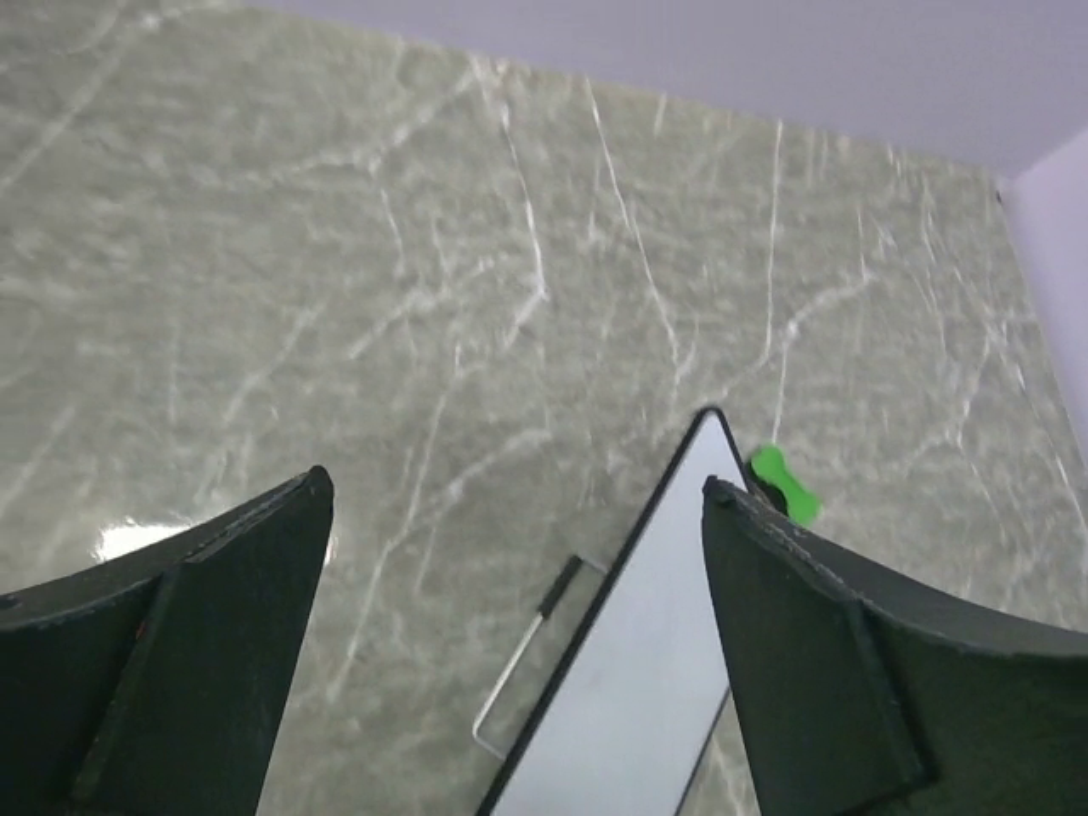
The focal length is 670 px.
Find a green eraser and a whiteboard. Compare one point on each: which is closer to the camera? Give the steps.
Green eraser: pixel (769, 459), depth ≈ 57.9 cm
Whiteboard: pixel (621, 735), depth ≈ 38.8 cm
Compare the depths: 38.8 < 57.9
Answer: whiteboard
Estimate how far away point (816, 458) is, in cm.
62.2
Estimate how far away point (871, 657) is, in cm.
7.3
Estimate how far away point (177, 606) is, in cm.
8.8
